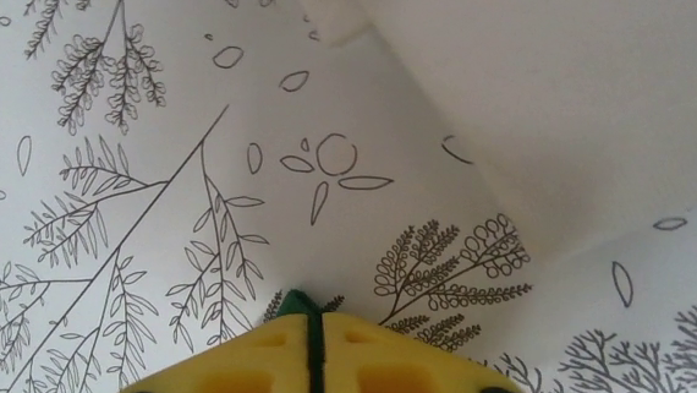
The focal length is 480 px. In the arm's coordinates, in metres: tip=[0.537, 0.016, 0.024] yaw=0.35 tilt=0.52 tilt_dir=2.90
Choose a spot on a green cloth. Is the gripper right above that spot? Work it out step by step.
Green cloth: at (296, 301)
Going straight down, the gripper lands at: (326, 322)
Error right in the image ≈ -0.006 m
Error up in the image ≈ 0.004 m
Image right, in the arm's axes = (cos(yaw), sin(yaw)) = (cos(0.35), sin(0.35)) = (0.939, 0.343)
Image up, in the arm's axes = (-sin(yaw), cos(yaw)) = (-0.343, 0.939)
Move = error right × image right + error up × image up = -0.006 × (0.939, 0.343) + 0.004 × (-0.343, 0.939) = (-0.007, 0.002) m
New position = tip + move = (0.537, 0.016) + (-0.007, 0.002) = (0.530, 0.018) m
Length of the move = √((-0.007)² + 0.002²) = 0.007 m
Lined up (within 0.02 m)? 0.007 < 0.02, so yes
